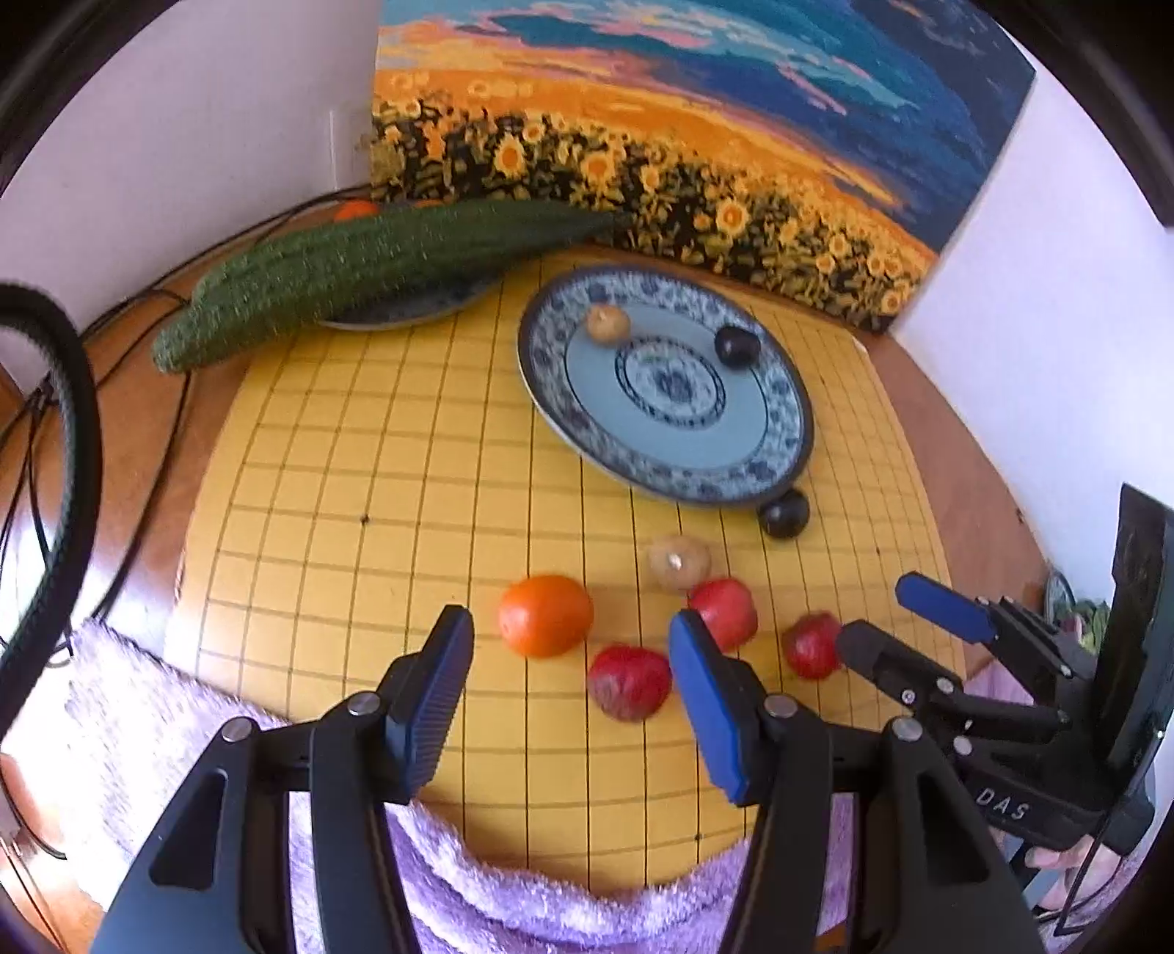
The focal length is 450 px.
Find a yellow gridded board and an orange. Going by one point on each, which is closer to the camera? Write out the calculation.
Yellow gridded board: pixel (385, 478), depth ≈ 18.7 cm
Orange: pixel (544, 614), depth ≈ 14.8 cm
Comparison: 14.8 < 18.7
Answer: orange
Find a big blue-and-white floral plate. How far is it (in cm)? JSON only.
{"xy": [690, 428], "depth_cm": 23.0}
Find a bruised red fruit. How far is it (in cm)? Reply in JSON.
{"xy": [629, 680], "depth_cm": 14.4}
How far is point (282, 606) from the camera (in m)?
0.152
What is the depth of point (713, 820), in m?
0.147
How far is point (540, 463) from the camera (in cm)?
20.7
